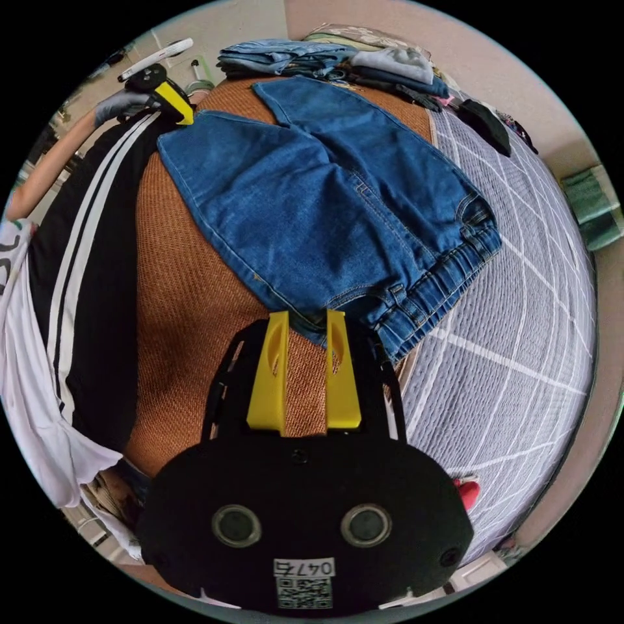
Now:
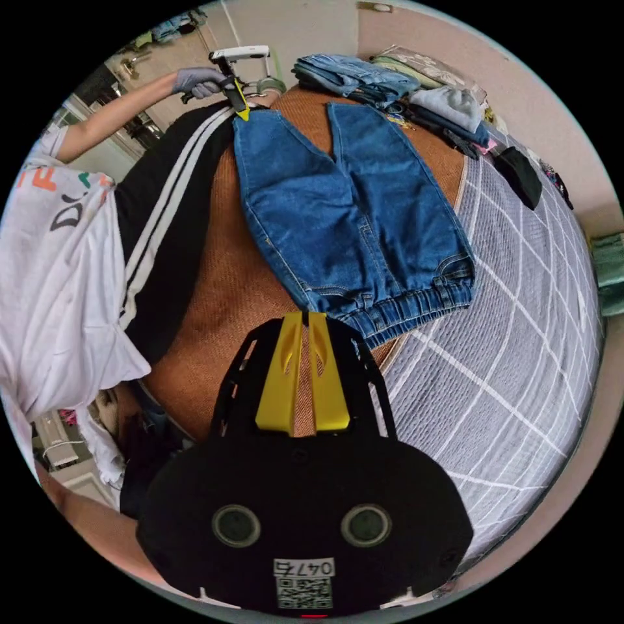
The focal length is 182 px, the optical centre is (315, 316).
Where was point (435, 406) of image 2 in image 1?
[467, 408]
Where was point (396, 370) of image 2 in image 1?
[416, 385]
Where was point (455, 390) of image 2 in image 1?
[485, 382]
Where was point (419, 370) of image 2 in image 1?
[443, 375]
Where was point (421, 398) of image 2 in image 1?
[450, 405]
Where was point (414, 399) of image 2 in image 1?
[442, 410]
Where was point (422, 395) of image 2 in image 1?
[451, 402]
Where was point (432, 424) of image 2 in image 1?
[466, 428]
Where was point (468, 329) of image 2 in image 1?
[488, 306]
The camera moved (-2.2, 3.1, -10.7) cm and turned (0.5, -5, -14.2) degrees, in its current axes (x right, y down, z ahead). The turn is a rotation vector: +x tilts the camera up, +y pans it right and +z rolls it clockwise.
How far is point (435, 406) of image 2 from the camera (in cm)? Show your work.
Same point in image 1: (467, 408)
Lens distortion: too large to triangulate
Estimated depth ≈ 30.3 cm
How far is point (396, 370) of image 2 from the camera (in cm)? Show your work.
Same point in image 1: (416, 385)
Lens distortion: too large to triangulate
Estimated depth ≈ 31.8 cm
